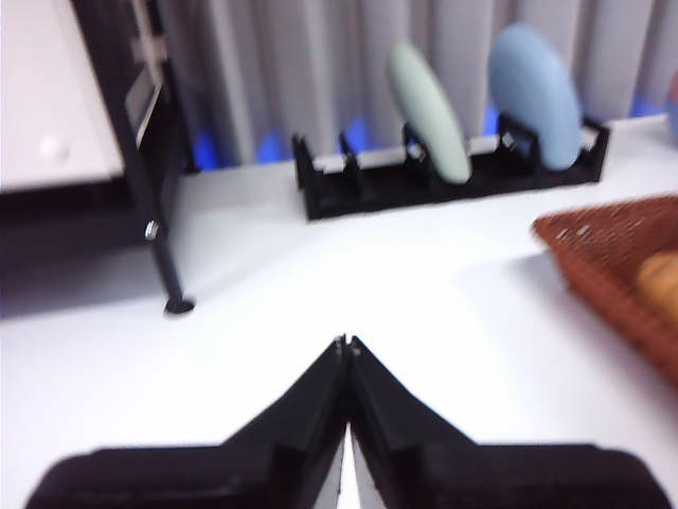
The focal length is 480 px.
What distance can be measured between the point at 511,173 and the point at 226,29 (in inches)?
17.54

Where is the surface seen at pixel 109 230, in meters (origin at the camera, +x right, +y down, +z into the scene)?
(-0.195, -0.020, 0.396)

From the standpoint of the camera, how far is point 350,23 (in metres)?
0.74

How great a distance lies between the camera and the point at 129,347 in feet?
1.40

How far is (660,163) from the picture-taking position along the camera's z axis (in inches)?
28.11

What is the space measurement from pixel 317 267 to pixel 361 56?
1.365ft

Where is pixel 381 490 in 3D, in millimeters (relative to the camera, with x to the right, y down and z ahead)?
(6, 39, 80)

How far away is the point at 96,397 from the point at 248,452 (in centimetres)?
38.3

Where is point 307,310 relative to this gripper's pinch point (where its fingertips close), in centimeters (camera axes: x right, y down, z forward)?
(-3.8, 2.6, 32.7)

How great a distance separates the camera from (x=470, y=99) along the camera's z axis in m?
0.81

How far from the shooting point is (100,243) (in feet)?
1.31

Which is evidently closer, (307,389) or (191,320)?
(307,389)

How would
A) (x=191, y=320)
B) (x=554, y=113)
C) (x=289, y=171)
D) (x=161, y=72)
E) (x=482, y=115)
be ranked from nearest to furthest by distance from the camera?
(x=191, y=320)
(x=554, y=113)
(x=161, y=72)
(x=289, y=171)
(x=482, y=115)

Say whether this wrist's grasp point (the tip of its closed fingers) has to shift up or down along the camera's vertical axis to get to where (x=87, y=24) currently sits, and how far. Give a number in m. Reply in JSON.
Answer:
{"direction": "up", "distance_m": 0.182}

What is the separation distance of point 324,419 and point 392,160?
718mm

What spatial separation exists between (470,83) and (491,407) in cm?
59.9

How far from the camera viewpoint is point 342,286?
489 mm

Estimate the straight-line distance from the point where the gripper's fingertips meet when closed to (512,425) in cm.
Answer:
25.4

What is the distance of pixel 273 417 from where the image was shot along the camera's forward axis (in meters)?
0.09

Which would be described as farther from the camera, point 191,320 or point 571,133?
point 571,133

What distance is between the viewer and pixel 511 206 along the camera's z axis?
0.62 meters

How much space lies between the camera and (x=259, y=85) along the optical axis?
29.55 inches

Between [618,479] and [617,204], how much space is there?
48.1cm

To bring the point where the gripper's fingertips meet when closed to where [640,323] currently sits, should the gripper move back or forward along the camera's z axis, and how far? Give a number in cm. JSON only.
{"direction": "forward", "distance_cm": 20.2}

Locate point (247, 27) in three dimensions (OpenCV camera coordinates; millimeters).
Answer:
(-145, -332, 703)

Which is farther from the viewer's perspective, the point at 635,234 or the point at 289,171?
the point at 289,171

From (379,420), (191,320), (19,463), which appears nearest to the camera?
(379,420)
